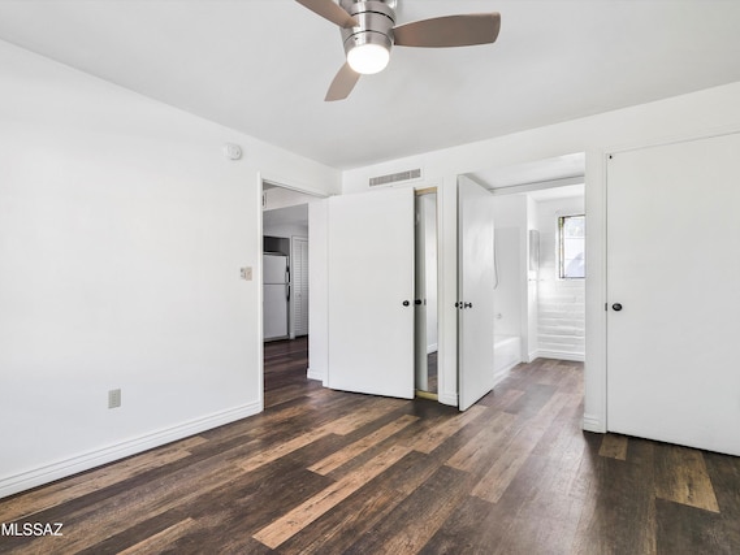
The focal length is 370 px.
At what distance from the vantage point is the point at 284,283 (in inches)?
294

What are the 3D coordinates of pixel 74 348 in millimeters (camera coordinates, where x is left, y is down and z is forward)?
(1791, 433, 2252)

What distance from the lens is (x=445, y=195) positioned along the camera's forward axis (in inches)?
141

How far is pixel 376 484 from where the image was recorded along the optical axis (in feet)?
6.98

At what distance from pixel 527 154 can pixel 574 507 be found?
254 centimetres

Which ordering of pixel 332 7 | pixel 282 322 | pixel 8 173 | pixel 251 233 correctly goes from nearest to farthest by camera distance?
pixel 332 7 < pixel 8 173 < pixel 251 233 < pixel 282 322

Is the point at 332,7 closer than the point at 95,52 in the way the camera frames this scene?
Yes

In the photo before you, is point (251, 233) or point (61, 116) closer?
point (61, 116)

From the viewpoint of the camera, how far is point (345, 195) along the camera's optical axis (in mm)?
3989

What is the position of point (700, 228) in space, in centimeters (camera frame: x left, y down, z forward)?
(-219, -33, 252)

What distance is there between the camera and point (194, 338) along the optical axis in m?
2.86

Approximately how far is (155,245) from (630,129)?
11.5ft

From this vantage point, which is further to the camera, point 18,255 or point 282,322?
point 282,322

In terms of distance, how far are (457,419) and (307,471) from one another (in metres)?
1.40

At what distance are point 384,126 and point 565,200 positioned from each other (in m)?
3.66

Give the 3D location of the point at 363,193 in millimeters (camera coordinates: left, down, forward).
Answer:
(70, -892, 3948)

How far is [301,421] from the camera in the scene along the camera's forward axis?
308cm

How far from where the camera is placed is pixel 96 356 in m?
2.34

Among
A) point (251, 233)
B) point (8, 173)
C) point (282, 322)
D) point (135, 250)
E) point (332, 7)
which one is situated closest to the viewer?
point (332, 7)

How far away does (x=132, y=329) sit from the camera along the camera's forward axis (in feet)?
8.23

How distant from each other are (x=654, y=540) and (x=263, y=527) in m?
1.76

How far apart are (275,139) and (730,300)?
3.58 meters

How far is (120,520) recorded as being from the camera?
5.92ft
